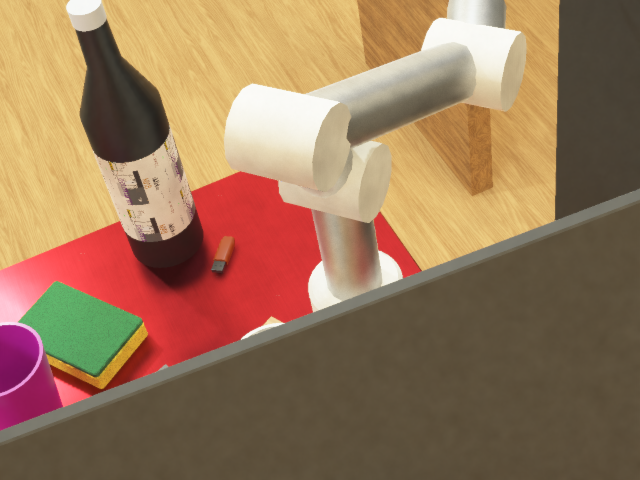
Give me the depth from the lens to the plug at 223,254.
1.151 m
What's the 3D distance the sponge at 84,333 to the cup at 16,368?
0.077 m
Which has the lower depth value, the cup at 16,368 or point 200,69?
The cup at 16,368
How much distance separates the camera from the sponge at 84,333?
1.087 m
